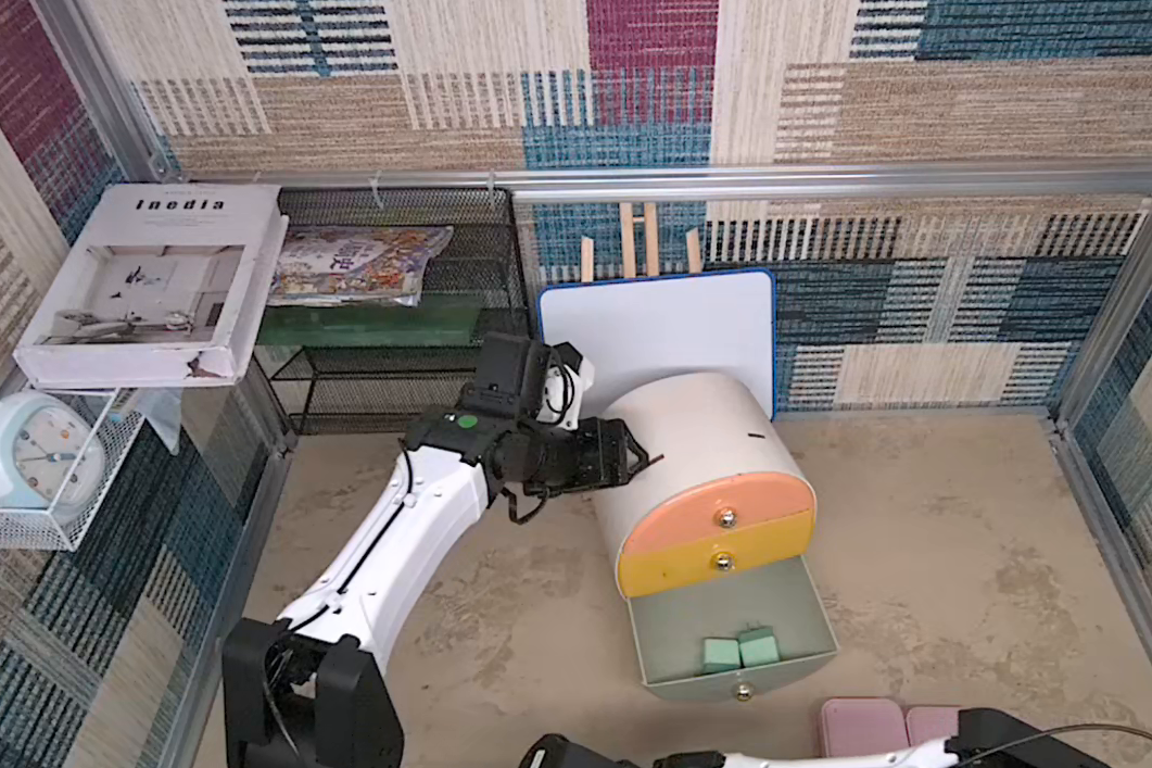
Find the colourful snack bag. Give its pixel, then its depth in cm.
(366, 264), 85.4 cm
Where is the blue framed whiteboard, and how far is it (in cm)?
(722, 324), 106.9 cm
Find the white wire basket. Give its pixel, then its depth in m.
(41, 463), 0.666 m
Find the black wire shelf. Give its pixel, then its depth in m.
(387, 306), 0.830 m
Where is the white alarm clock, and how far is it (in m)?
(26, 449), 0.658 m
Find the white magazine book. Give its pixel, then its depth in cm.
(162, 285), 76.4 cm
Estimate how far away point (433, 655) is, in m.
0.994
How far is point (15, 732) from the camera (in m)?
0.747
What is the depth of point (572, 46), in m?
0.852
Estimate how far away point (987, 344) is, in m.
1.183
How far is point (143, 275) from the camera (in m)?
0.769
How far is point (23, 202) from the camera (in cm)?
76.7
